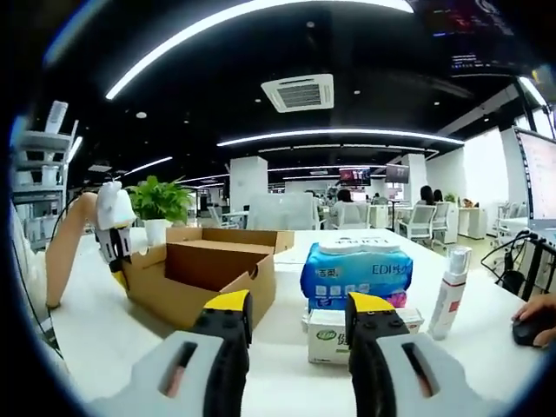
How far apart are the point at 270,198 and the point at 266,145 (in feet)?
12.170

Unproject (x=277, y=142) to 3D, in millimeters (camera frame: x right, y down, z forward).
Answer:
(-372, -1758, 4370)

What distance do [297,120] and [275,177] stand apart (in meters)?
2.032

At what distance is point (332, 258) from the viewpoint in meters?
0.208

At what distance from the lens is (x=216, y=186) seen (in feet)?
16.267

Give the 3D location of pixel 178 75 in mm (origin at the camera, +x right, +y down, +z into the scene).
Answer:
(-1506, -1810, 1547)

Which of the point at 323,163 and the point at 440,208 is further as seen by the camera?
the point at 323,163

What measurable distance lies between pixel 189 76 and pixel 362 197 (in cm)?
353.9

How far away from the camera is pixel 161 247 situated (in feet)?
1.157

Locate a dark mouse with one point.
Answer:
[527, 332]

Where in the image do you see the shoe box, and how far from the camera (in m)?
[204,274], 0.345 m

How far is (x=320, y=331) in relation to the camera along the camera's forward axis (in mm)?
149

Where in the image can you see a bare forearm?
(65, 248)

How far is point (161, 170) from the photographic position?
4.609m

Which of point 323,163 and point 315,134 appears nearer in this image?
point 315,134

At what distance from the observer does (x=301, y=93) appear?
7.288 feet

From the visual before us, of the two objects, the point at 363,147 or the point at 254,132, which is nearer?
the point at 254,132

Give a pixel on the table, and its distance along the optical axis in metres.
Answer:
(286,368), 0.146 metres

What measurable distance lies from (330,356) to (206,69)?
2.707m

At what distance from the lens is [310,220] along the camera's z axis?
3.917ft

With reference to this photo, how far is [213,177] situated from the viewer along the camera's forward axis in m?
4.895
